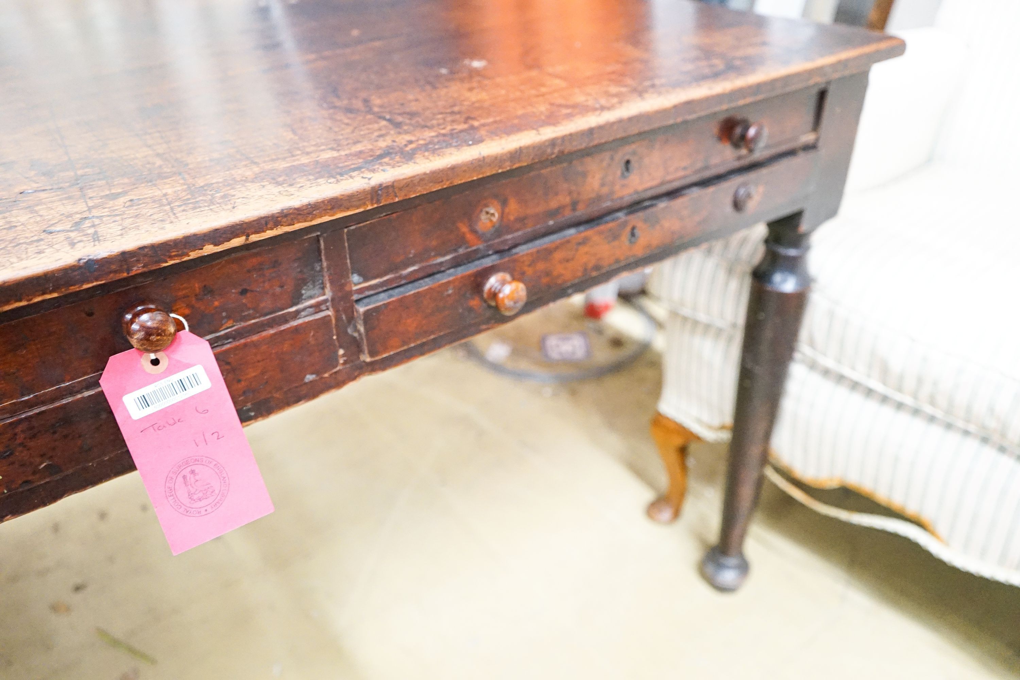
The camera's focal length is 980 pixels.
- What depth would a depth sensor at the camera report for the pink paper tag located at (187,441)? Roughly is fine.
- 61 cm
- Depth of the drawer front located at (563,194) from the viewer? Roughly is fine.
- 71 cm
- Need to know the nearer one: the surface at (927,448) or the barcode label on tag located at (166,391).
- The barcode label on tag located at (166,391)
